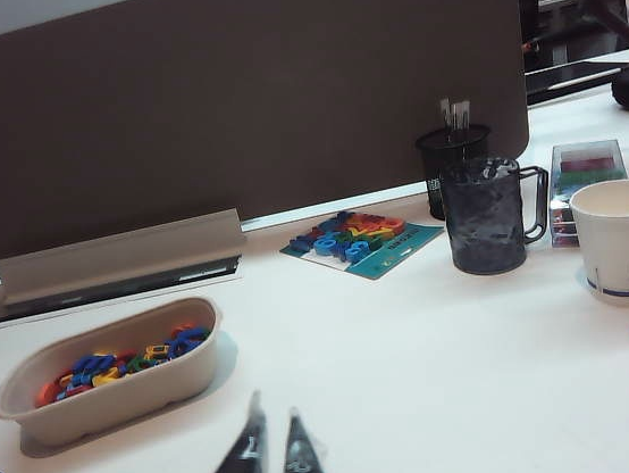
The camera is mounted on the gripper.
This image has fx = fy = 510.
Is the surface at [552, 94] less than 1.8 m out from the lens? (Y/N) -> Y
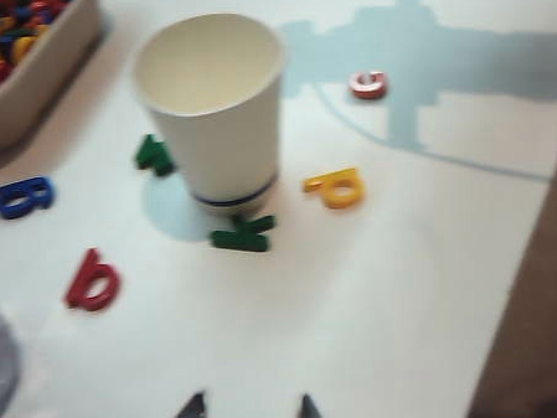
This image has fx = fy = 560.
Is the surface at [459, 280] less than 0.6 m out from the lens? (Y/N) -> Y
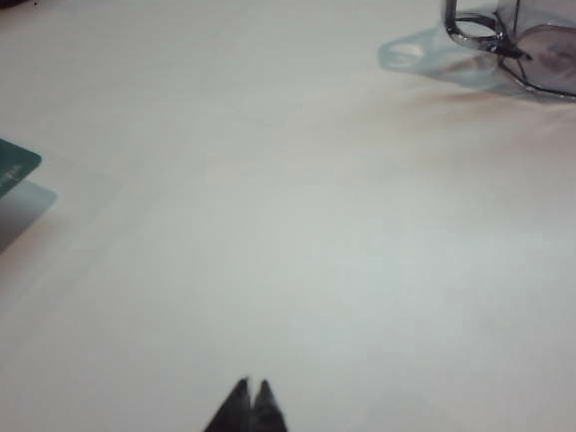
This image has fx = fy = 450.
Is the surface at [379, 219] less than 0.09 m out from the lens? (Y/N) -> N
